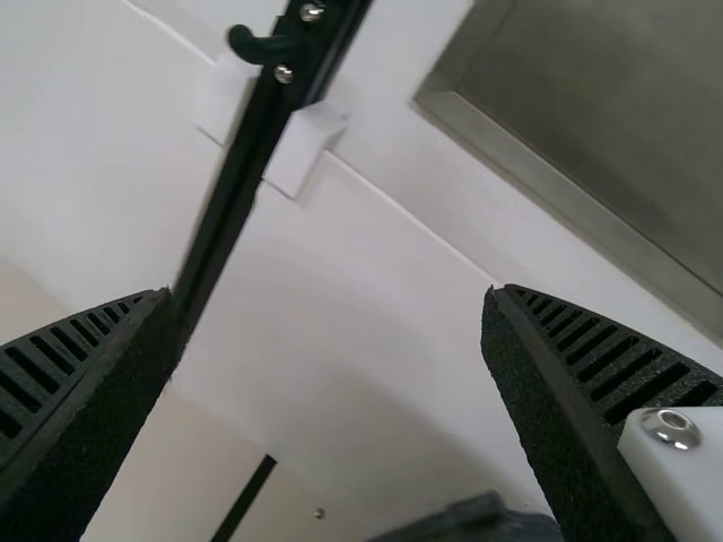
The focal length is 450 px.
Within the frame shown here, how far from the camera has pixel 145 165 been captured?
0.41 metres

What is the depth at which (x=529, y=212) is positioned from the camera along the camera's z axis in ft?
1.58

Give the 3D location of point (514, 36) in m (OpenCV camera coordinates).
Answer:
(0.141, -0.216, 0.407)

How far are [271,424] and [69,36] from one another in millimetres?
442

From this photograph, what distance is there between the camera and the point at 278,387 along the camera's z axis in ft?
1.63

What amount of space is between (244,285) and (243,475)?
0.26m

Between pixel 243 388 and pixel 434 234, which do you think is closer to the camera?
pixel 434 234

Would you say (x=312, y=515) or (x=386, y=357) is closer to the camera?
(x=386, y=357)

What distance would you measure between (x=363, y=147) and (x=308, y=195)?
0.17m

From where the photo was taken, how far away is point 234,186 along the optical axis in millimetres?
385

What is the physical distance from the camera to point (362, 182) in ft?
1.13

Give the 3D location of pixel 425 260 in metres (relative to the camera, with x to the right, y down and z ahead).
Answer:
(0.050, -0.008, 0.355)

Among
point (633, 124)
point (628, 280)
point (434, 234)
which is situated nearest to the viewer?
point (434, 234)

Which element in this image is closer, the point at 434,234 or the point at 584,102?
the point at 434,234

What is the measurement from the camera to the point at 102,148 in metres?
0.42

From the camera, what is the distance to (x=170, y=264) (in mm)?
465

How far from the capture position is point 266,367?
0.49 metres

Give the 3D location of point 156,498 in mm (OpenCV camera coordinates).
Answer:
(-226, 250, 481)

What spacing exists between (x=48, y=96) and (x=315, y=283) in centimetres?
31.3

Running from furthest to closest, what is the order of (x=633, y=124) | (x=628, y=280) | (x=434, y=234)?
(x=628, y=280) → (x=633, y=124) → (x=434, y=234)

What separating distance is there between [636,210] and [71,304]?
0.67m

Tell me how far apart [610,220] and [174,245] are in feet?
1.48

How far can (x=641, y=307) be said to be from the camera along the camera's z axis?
0.49m
